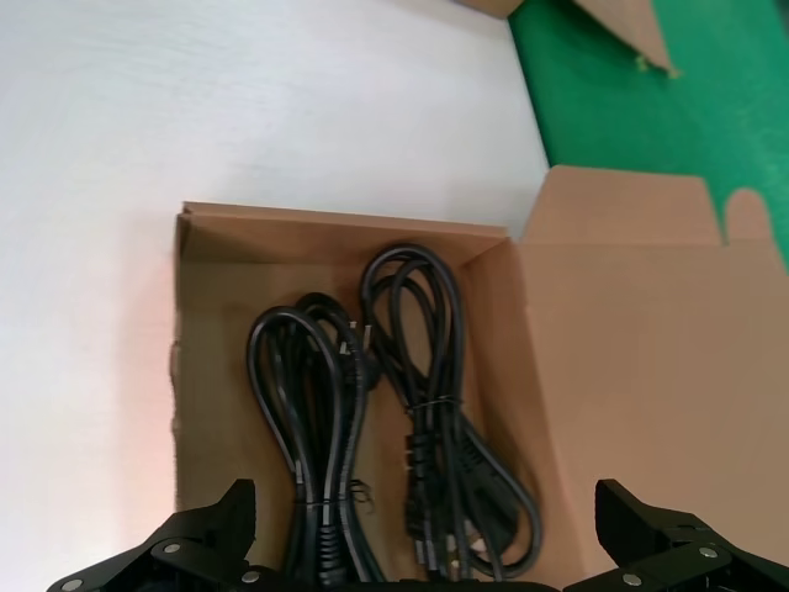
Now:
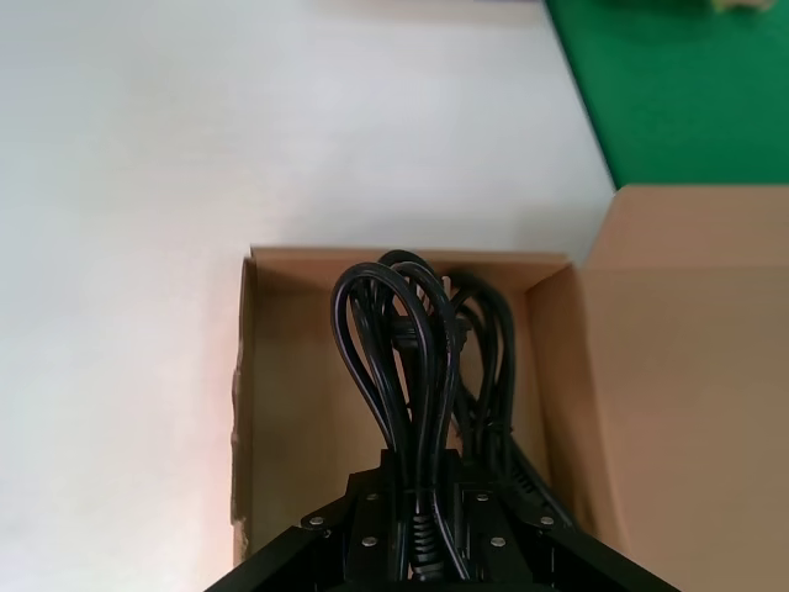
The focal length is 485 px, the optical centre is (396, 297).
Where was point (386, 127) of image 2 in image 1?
[359, 97]
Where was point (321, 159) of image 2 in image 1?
[292, 113]
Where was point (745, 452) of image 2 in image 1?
[670, 436]
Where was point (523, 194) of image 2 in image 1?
[481, 187]
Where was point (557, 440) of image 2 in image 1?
[508, 420]
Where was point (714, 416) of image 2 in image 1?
[648, 402]
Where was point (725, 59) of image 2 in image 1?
[645, 108]
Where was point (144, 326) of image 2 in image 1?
[73, 253]
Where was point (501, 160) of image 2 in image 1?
[463, 153]
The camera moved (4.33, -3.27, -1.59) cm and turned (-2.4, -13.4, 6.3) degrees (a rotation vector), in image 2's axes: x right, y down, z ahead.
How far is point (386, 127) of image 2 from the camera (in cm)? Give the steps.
Match in image 1: (359, 97)
Lens distortion: small
Corrected for the turn = (359, 97) rotated by (2.4, 13.4, -6.3) degrees = (450, 71)
Shift in x = 450 − 386 = 64 px
Pixels from centre = 450 − 396 = 54 px
Depth = (focal length × move right − pixels from centre × move ahead) ÷ shift = (485 × 4.33 − 54 × (-1.59)) ÷ 64 = (2100.05 − (-85.86)) ÷ 64 = 2185.91 ÷ 64 = 34.2 cm
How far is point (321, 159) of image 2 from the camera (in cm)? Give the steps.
Match in image 1: (292, 113)
Lens distortion: small
Corrected for the turn = (292, 113) rotated by (2.4, 13.4, -6.3) degrees = (386, 101)
Shift in x = 386 − 321 = 65 px
Pixels from centre = 386 − 396 = -10 px
Depth = (focal length × move right − pixels from centre × move ahead) ÷ shift = (485 × 4.33 − (-10) × (-1.59)) ÷ 65 = (2100.05 − 15.9) ÷ 65 = 2084.15 ÷ 65 = 32.1 cm
